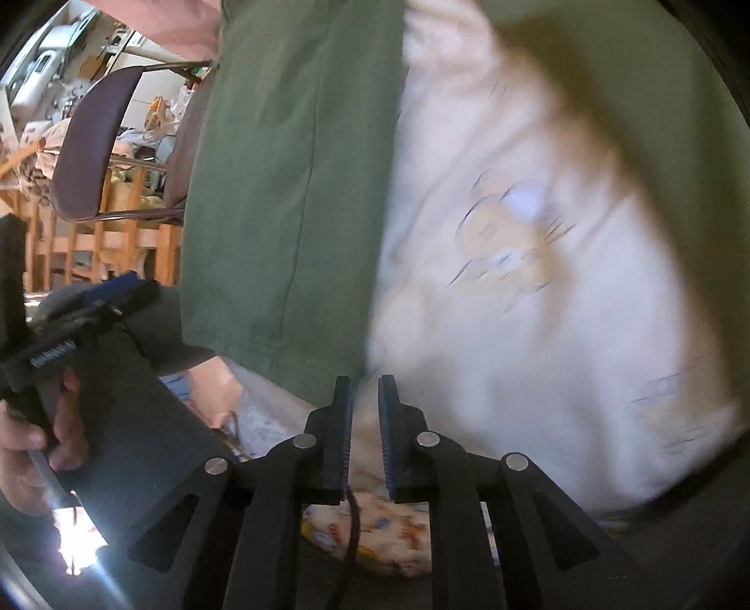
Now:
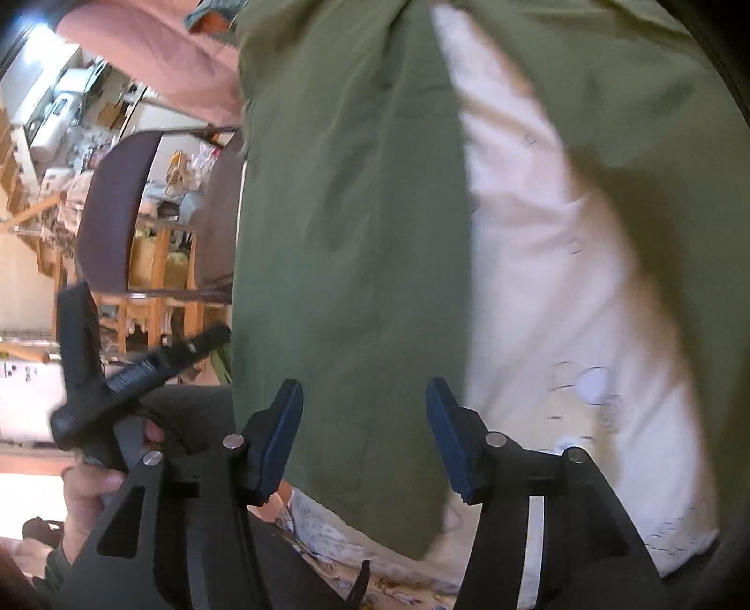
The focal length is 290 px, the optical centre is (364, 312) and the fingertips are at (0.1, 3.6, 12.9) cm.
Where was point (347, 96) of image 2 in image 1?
[308, 7]
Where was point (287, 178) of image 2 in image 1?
[247, 77]
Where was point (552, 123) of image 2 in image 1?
[482, 11]
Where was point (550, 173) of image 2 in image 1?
[479, 43]
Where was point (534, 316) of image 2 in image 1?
[457, 139]
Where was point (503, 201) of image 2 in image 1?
[431, 63]
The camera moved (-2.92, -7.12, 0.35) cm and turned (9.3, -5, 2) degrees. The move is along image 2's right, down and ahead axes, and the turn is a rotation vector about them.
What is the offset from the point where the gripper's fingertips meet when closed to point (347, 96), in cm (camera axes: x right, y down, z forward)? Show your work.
In image 1: (308, 7)
Lens distortion: too large to triangulate
Depth ~ 18.0 cm
Right of the camera ~ -1.3 cm
Down from the camera ~ -16.9 cm
Offset = (right, down, depth) - fingertips = (-1.3, -16.9, 18.0) - (0.1, 3.6, 12.9) = (-1.4, -20.5, 5.1) cm
Between the fingers? no
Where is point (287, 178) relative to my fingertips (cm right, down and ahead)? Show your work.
In image 1: (247, 77)
Lens distortion: too large to triangulate
Depth ~ 22.4 cm
Right of the camera ~ -6.7 cm
Down from the camera ~ -11.6 cm
Offset = (right, down, depth) - fingertips = (-6.7, -11.6, 22.4) - (0.1, 3.6, 12.9) = (-6.8, -15.2, 9.5) cm
Between the fingers? no
